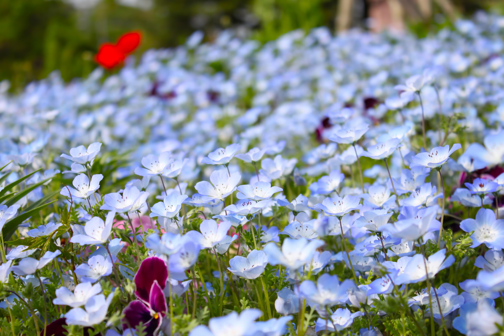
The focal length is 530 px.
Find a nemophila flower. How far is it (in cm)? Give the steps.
Pixel: (419, 267)
Endpoints: (395, 280), (452, 255)
Span in pixels = sqrt((452 - 395)^2 + (280 - 255)^2) = 62 px
Real span ≈ 2.7 cm
Distance from the camera = focal length * real span / span in pixels = 530 * 2.7 / 62 = 23.1 cm
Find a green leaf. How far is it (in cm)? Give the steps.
Pixel: (23, 193)
Endpoints: (5, 204), (51, 178)
Span in pixels = sqrt((51 - 5)^2 + (204 - 178)^2) = 53 px
Real span ≈ 2.9 cm
Distance from the camera = focal length * real span / span in pixels = 530 * 2.9 / 53 = 29.0 cm
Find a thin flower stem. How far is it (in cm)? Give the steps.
Pixel: (442, 209)
Endpoints: (438, 247), (440, 168)
Span in pixels = sqrt((440 - 438)^2 + (247 - 168)^2) = 79 px
Real span ≈ 3.7 cm
Distance from the camera = focal length * real span / span in pixels = 530 * 3.7 / 79 = 24.8 cm
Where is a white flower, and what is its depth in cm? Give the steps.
Pixel: (434, 156)
Endpoints: (409, 165), (461, 147)
Span in pixels = sqrt((461 - 409)^2 + (165 - 147)^2) = 55 px
Real span ≈ 2.7 cm
Distance from the camera = focal length * real span / span in pixels = 530 * 2.7 / 55 = 26.0 cm
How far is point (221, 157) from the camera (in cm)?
29.1
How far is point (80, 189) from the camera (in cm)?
27.0
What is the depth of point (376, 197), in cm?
29.0
